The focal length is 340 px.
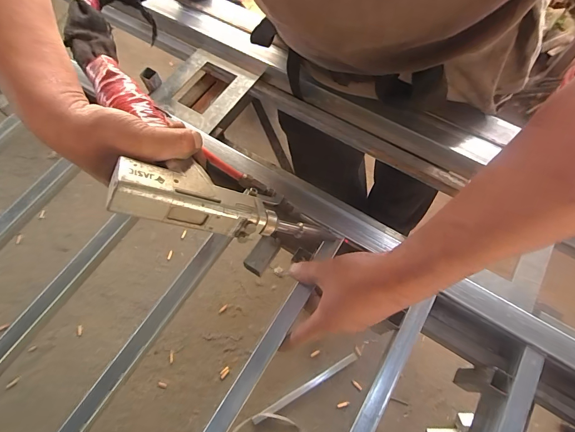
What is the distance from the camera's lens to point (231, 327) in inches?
43.69

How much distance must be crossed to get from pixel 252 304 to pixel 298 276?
2.658ft

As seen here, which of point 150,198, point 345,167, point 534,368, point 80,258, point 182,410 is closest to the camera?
point 150,198

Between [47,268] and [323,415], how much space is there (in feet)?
3.59

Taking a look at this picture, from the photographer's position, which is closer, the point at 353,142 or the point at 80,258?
the point at 80,258

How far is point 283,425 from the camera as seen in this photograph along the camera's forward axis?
1.01 m

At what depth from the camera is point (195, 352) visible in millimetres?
1071

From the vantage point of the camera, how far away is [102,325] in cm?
108.2

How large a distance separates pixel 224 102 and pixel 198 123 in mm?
51

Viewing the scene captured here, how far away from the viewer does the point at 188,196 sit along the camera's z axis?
0.927 ft

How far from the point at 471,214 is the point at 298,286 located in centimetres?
20.3

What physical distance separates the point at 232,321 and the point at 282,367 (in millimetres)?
221

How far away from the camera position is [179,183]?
0.946 ft

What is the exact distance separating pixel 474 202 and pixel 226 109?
36.8 centimetres

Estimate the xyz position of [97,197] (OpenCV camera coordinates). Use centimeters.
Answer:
(-76.3, -7.3, 134.8)

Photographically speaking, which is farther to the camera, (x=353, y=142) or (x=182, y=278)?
(x=353, y=142)

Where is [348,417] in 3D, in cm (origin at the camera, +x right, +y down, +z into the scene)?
(17.9, 59.2, 98.5)

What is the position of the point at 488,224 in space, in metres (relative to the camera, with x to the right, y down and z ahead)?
(0.140, 0.006, 0.233)

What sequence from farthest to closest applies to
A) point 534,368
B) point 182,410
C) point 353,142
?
point 182,410, point 353,142, point 534,368

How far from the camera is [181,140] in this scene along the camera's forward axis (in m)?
0.30

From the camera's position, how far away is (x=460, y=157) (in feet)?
1.49

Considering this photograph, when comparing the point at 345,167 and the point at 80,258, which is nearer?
the point at 80,258

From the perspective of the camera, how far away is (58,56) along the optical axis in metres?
0.29
